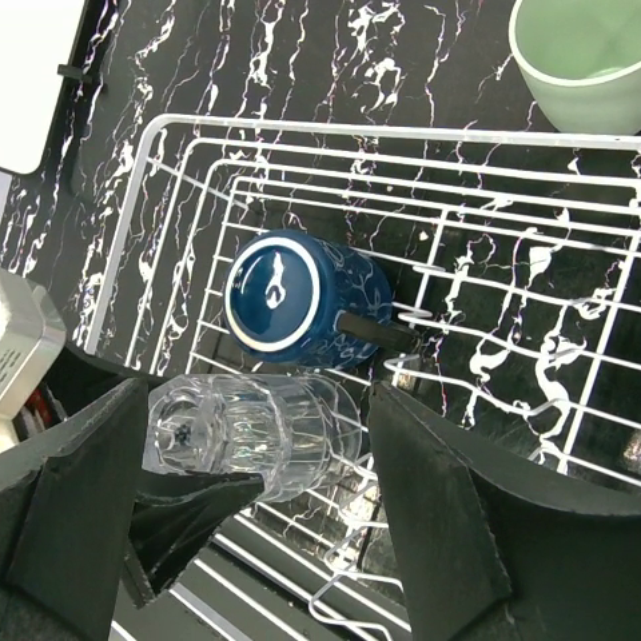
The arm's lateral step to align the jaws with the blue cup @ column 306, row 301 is 29 mm to the right.
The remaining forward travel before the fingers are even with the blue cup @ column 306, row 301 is 125 mm.
